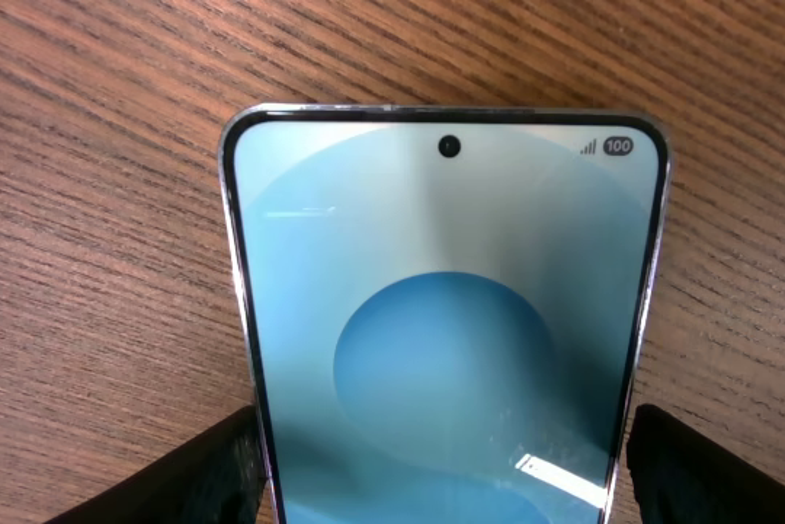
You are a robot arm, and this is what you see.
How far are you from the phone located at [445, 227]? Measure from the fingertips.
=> 4.5 centimetres
